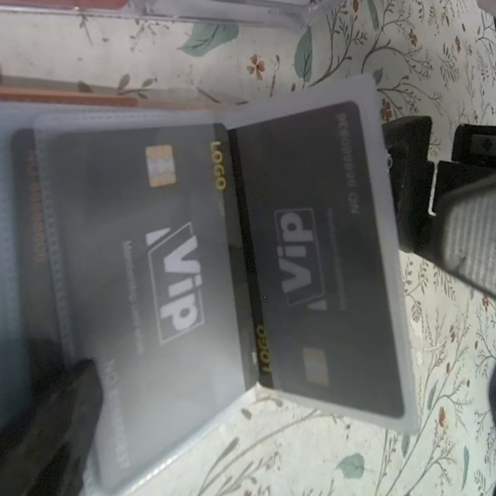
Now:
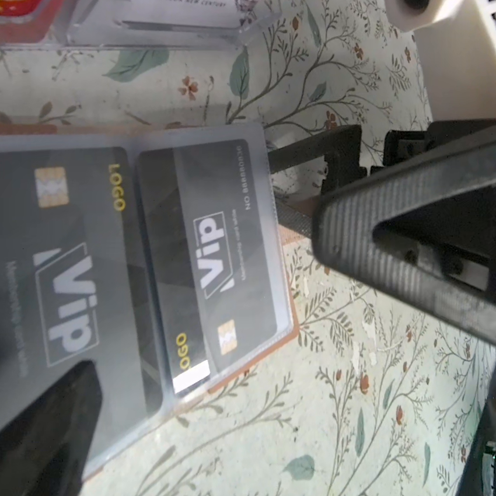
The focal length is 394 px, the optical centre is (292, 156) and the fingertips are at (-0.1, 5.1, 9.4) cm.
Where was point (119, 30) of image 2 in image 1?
[196, 0]
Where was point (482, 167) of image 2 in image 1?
out of view
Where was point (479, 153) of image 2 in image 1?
out of view
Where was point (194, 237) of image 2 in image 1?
[276, 232]
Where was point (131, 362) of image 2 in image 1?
[230, 343]
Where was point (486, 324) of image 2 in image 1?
out of view
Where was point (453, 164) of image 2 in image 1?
out of view
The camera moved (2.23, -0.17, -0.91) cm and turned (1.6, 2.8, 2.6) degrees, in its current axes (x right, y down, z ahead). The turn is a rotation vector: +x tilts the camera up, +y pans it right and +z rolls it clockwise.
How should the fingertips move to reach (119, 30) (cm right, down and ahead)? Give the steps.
In image 1: (196, 0)
Lens distortion: small
Corrected for the turn = (196, 0) rotated by (-1.6, -2.8, -2.6) degrees = (170, 16)
Shift in x = 170 - 119 = 51 px
Pixels from centre = 170 - 292 = -122 px
Depth = (focal length * move right - pixels from centre * move ahead) / shift = (394 * 2.23 - (-122) * (-0.91)) / 51 = (878.62 - 111.02) / 51 = 767.6 / 51 = 15.1 cm
Right of the camera: about -6.6 cm
Down from the camera: about -4.5 cm
Offset = (right, down, depth) - fingertips = (-6.6, -4.5, 15.1) - (-0.1, 5.1, 9.4) = (-6.5, -9.6, 5.7) cm
If I closed now, would that point be between the fingertips? no
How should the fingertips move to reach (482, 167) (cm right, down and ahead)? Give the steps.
In image 1: out of view, so can't triangulate
Depth: about 10.2 cm
Right of the camera = (x - centre x) * depth / focal length = (482 - 292) * 10.2 / 394 = 4.9 cm
Down from the camera = (y - centre y) * depth / focal length = (167 - 156) * 10.2 / 394 = 0.3 cm
Offset = (right, down, depth) - fingertips = (4.9, 0.3, 10.2) - (-0.1, 5.1, 9.4) = (5.0, -4.8, 0.8) cm
If I closed now, would that point be between the fingertips? no
